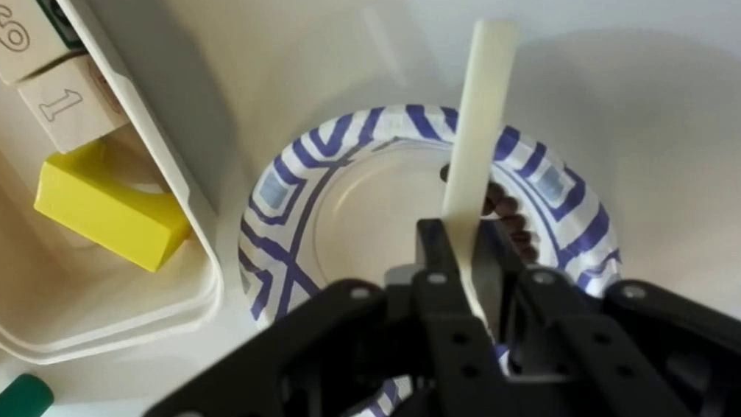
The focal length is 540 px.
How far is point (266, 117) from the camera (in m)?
0.23
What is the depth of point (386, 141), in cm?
19.2
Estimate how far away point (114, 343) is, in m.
0.25
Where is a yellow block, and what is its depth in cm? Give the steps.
Pixel: (127, 219)
Opposite edges: (44, 163), (184, 237)
Size in pixels = √((184 − 44)² + (237 − 163)²) = 158 px
Actual size ≈ 6.4 cm
Distance from the camera = focal length × actual size / size in pixels = 540 × 6.4 / 158 = 21.9 cm
